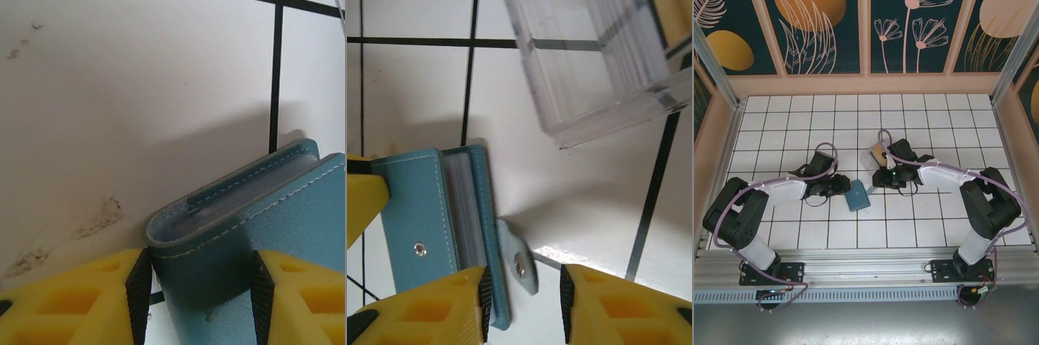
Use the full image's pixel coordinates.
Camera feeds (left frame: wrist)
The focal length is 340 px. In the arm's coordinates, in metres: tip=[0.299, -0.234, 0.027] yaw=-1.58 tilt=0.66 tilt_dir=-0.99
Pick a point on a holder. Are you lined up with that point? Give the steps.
Holder: at (291, 209)
Where the gripper would land, going straight down: (200, 265)
Offset right in the picture ≈ 0.026 m
Offset up in the picture ≈ 0.014 m
Picture right, in the arm's axes = (cos(yaw), sin(yaw)) = (cos(-1.58), sin(-1.58)) = (-0.009, -1.000)
Picture up, in the arm's axes = (-sin(yaw), cos(yaw)) = (1.000, -0.009)
Move = offset right × picture right + offset up × picture up = 0.026 × (-0.009, -1.000) + 0.014 × (1.000, -0.009) = (0.014, -0.026) m
Target = tip + move = (0.299, -0.234) + (0.014, -0.026) = (0.313, -0.260) m
Length of the move = √(0.014² + (-0.026)²) = 0.030 m
Lined up (within 0.02 m)? 0.030 ≥ 0.02, so no
